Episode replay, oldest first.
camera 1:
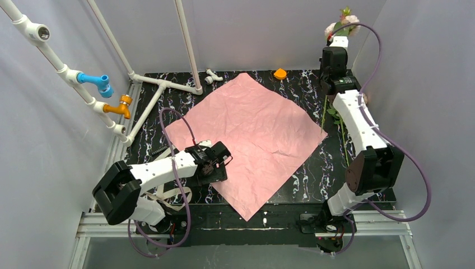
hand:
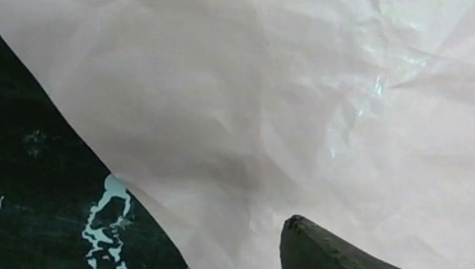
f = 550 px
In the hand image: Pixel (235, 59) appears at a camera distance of 0.148 m.
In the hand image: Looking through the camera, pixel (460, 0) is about 0.150 m away.
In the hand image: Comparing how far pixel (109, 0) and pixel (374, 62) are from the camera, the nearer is pixel (109, 0).
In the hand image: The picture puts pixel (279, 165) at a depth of 0.167 m.
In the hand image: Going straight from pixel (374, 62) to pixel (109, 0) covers 0.072 m.
